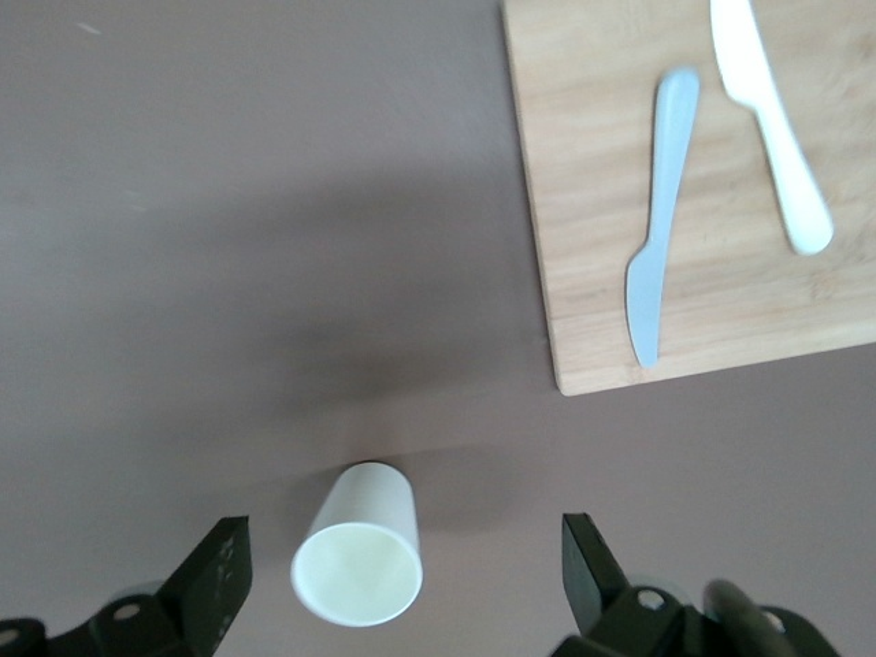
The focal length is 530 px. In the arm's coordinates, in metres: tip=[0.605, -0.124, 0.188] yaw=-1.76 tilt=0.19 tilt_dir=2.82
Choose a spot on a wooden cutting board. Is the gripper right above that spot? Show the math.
Wooden cutting board: at (746, 301)
Spot straight below the gripper: (428, 331)
Error right in the picture ~ 0.201 m
Error up in the picture ~ 0.021 m
Picture right, in the arm's axes = (cos(yaw), sin(yaw)) = (cos(-1.76), sin(-1.76)) = (-0.188, -0.982)
Picture up, in the arm's axes = (-sin(yaw), cos(yaw)) = (0.982, -0.188)
Move = error right * picture right + error up * picture up = 0.201 * (-0.188, -0.982) + 0.021 * (0.982, -0.188) = (-0.017, -0.201) m
Goal = tip + move = (0.605, -0.124) + (-0.017, -0.201) = (0.588, -0.325) m
Distance to move = sqrt((-0.017)**2 + (-0.201)**2) = 0.202 m
Lined up (within 0.02 m)? 0.202 >= 0.02, so no
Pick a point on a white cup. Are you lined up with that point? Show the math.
White cup: at (357, 567)
Spot straight below the gripper: (428, 331)
Error right in the picture ~ -0.048 m
Error up in the picture ~ -0.152 m
Picture right, in the arm's axes = (cos(yaw), sin(yaw)) = (cos(-1.76), sin(-1.76)) = (-0.188, -0.982)
Picture up, in the arm's axes = (-sin(yaw), cos(yaw)) = (0.982, -0.188)
Move = error right * picture right + error up * picture up = -0.048 * (-0.188, -0.982) + (-0.152) * (0.982, -0.188) = (-0.140, 0.076) m
Goal = tip + move = (0.605, -0.124) + (-0.140, 0.076) = (0.465, -0.048) m
Distance to move = sqrt((-0.140)**2 + 0.076**2) = 0.159 m
Lined up (within 0.02 m)? 0.159 >= 0.02, so no
